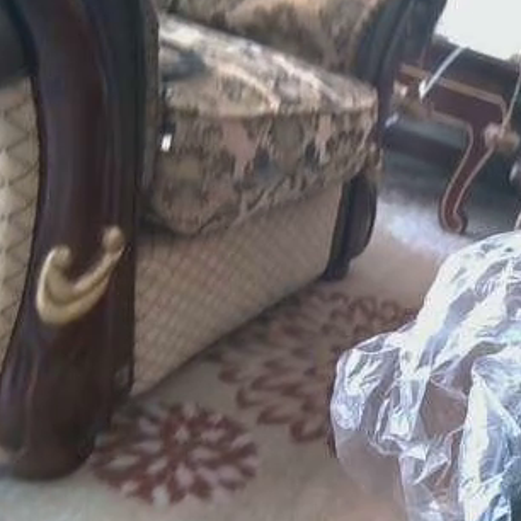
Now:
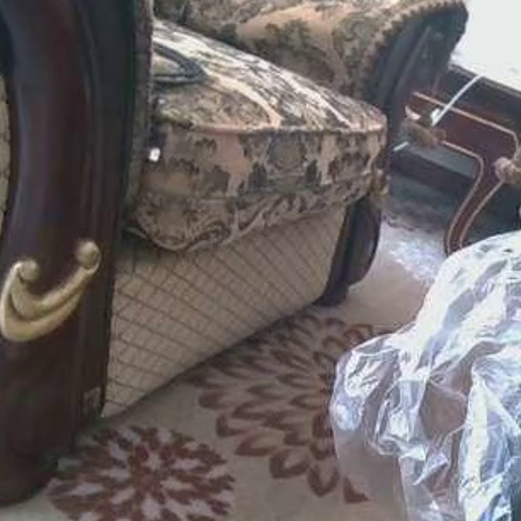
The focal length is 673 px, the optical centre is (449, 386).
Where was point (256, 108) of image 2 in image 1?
[255, 92]
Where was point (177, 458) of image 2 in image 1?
[204, 430]
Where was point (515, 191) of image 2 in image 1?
[504, 158]
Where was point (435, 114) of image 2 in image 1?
[422, 86]
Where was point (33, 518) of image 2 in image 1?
[79, 489]
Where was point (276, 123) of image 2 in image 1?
[275, 106]
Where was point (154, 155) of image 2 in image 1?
[165, 144]
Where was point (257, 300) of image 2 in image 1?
[265, 278]
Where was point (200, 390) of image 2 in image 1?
[218, 366]
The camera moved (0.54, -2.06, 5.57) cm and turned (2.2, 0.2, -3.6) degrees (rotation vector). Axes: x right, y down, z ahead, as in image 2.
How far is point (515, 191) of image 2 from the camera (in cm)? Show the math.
Same point in image 1: (504, 158)
Lens distortion: small
Corrected for the turn = (504, 158) rotated by (-2.2, -0.2, 3.6) degrees = (514, 190)
Disparity in x = 514 - 515 = -1 px, too small to triangulate
Estimated depth: about 186.7 cm
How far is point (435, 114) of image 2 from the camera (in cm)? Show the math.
Same point in image 1: (422, 86)
Lens distortion: small
Corrected for the turn = (422, 86) rotated by (-2.2, -0.2, 3.6) degrees = (438, 115)
Disparity in x = 438 - 435 = 3 px, too small to triangulate
Estimated depth: about 177.9 cm
